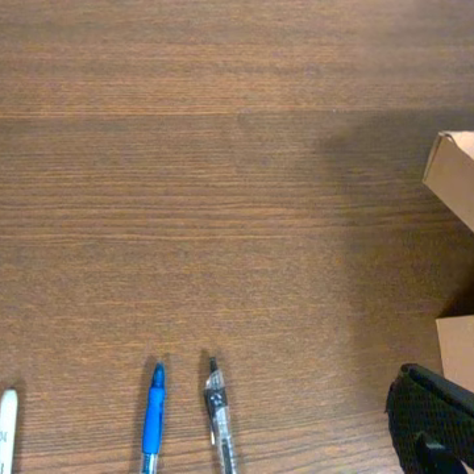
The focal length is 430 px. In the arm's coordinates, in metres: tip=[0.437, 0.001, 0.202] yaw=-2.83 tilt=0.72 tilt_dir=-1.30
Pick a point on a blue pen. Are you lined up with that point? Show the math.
Blue pen: pixel (153, 415)
Going straight down, the gripper lands at: (178, 364)
Gap right in the picture ≈ -0.017 m
Gap up in the picture ≈ -0.032 m
Picture right, in the arm's axes = (cos(yaw), sin(yaw)) = (cos(-2.83), sin(-2.83)) = (-0.952, -0.307)
Picture up, in the arm's axes = (-sin(yaw), cos(yaw)) = (0.307, -0.952)
Move = gap right · picture right + gap up · picture up = -0.017 · (-0.952, -0.307) + (-0.032) · (0.307, -0.952) = (0.006, 0.036) m
Target = tip + move = (0.437, 0.001) + (0.006, 0.036) = (0.443, 0.037) m
Length of the move = √(0.006² + 0.036²) = 0.036 m
Lined up (within 0.02 m)? 0.036 ≥ 0.02, so no
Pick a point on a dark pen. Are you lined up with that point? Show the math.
Dark pen: pixel (219, 411)
Going straight down, the gripper lands at: (178, 364)
Gap right in the picture ≈ 0.027 m
Gap up in the picture ≈ -0.030 m
Picture right, in the arm's axes = (cos(yaw), sin(yaw)) = (cos(-2.83), sin(-2.83)) = (-0.952, -0.307)
Picture up, in the arm's axes = (-sin(yaw), cos(yaw)) = (0.307, -0.952)
Move = gap right · picture right + gap up · picture up = 0.027 · (-0.952, -0.307) + (-0.030) · (0.307, -0.952) = (-0.035, 0.020) m
Target = tip + move = (0.437, 0.001) + (-0.035, 0.020) = (0.402, 0.021) m
Length of the move = √((-0.035)² + 0.020²) = 0.040 m
Lined up (within 0.02 m)? 0.040 ≥ 0.02, so no
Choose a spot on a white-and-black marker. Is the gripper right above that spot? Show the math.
White-and-black marker: pixel (5, 420)
Going straight down, the gripper lands at: (178, 364)
Gap right in the picture ≈ -0.113 m
Gap up in the picture ≈ -0.036 m
Picture right, in the arm's axes = (cos(yaw), sin(yaw)) = (cos(-2.83), sin(-2.83)) = (-0.952, -0.307)
Picture up, in the arm's axes = (-sin(yaw), cos(yaw)) = (0.307, -0.952)
Move = gap right · picture right + gap up · picture up = -0.113 · (-0.952, -0.307) + (-0.036) · (0.307, -0.952) = (0.097, 0.069) m
Target = tip + move = (0.437, 0.001) + (0.097, 0.069) = (0.534, 0.070) m
Length of the move = √(0.097² + 0.069²) = 0.119 m
Lined up (within 0.02 m)? 0.119 ≥ 0.02, so no
